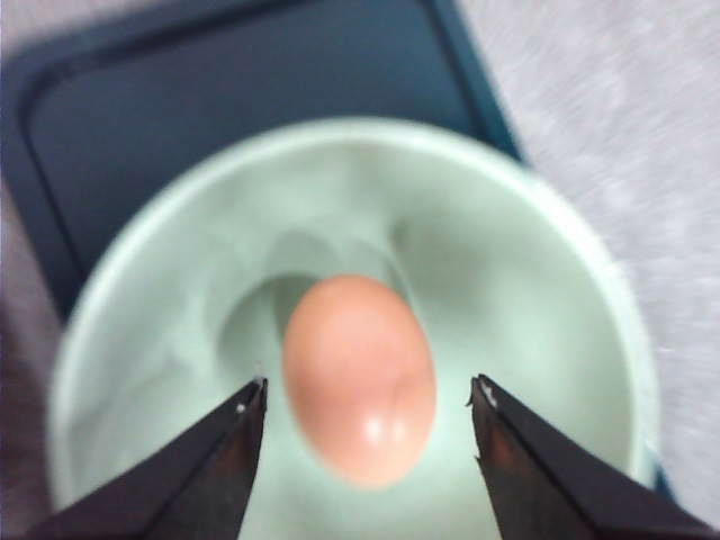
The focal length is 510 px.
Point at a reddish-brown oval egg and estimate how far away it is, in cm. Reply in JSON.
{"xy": [360, 377], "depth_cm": 13.7}
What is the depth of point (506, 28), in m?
0.200
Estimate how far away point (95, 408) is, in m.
0.114
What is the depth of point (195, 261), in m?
0.141
